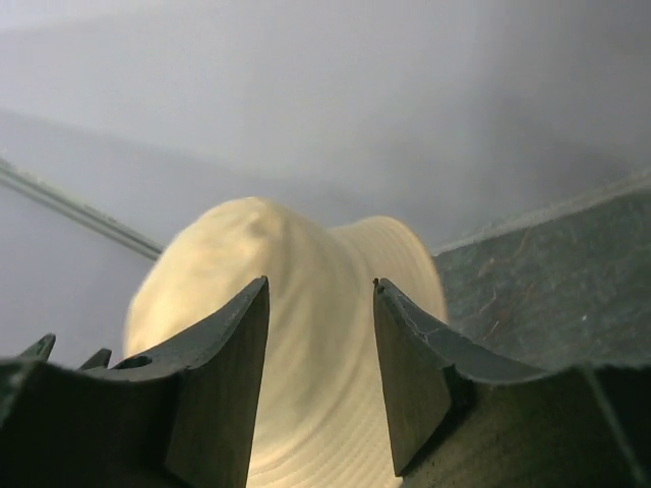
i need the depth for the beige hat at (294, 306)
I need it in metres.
0.242

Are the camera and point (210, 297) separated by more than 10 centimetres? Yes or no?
Yes.

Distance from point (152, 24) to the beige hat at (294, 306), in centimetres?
40.1

